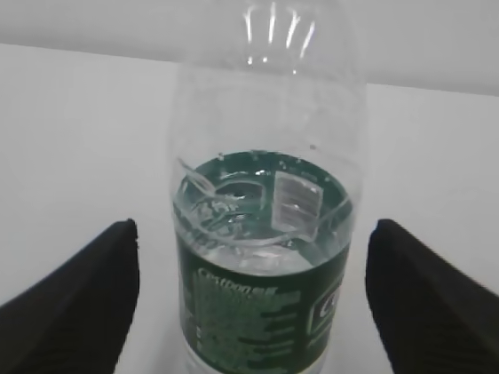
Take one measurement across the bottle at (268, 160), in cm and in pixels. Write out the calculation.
Real span ≈ 13.1 cm
Edge pixels: (170, 160), (362, 160)
Span in the image = 362 − 170 = 192 px
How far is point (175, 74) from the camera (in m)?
0.401
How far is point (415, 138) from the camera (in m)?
0.325
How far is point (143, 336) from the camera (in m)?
0.191
